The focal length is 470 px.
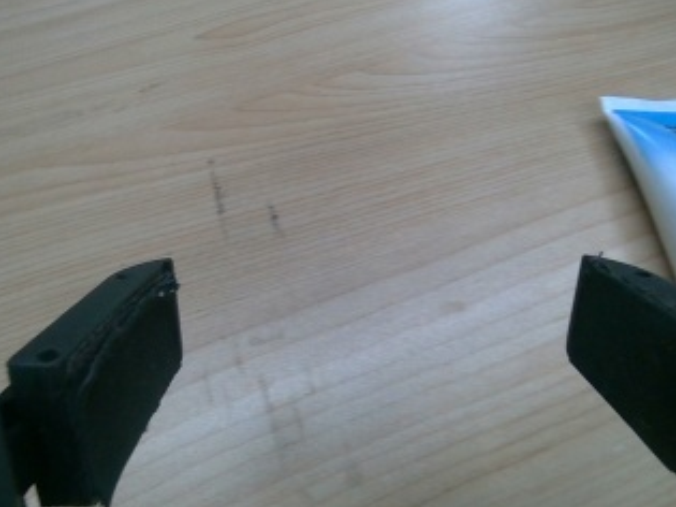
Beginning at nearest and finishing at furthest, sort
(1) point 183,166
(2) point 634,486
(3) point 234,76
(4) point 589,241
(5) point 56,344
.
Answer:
(5) point 56,344, (2) point 634,486, (4) point 589,241, (1) point 183,166, (3) point 234,76

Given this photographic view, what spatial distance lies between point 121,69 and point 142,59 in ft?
0.040

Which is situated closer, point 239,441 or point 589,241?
point 239,441

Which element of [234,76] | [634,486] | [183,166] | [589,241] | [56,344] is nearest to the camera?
[56,344]

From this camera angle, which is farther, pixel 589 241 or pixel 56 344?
pixel 589 241

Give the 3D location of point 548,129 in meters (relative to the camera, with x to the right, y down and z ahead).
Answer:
(0.092, -0.054, 0.206)

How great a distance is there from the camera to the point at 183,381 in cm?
16.3

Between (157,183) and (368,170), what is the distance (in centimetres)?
9.1

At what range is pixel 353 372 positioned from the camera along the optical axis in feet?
0.533

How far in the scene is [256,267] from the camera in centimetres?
18.1

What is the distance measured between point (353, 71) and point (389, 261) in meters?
0.101

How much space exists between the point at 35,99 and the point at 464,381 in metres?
0.235

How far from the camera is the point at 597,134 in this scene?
8.02 inches

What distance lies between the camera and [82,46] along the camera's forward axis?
238 mm

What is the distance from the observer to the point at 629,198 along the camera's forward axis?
189 mm

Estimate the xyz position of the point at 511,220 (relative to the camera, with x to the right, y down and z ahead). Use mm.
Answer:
(69, -13, 187)

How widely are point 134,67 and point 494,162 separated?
18.1 cm

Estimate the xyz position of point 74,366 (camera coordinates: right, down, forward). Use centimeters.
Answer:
(-3.5, 1.5, 6.0)

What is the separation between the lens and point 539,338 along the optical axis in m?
0.166

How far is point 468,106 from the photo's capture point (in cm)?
21.3

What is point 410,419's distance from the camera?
0.155m

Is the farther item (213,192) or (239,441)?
(213,192)

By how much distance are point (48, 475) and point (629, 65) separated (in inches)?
10.46
